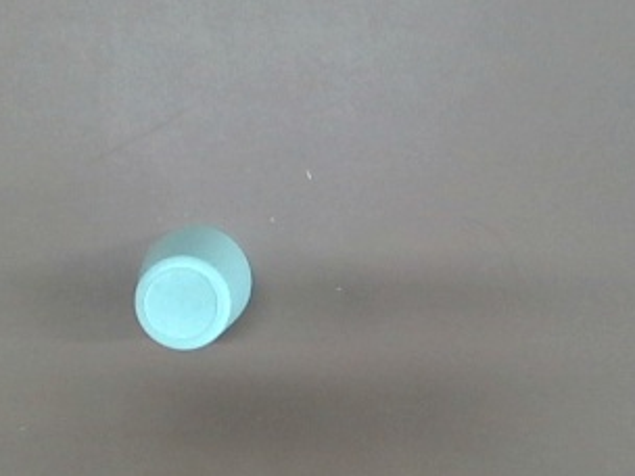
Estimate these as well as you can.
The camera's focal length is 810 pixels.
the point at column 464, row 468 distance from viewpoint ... 58 cm
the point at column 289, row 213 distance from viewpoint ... 55 cm
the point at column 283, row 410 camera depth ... 56 cm
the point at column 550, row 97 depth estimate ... 55 cm
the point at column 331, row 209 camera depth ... 55 cm
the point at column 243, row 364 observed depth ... 56 cm
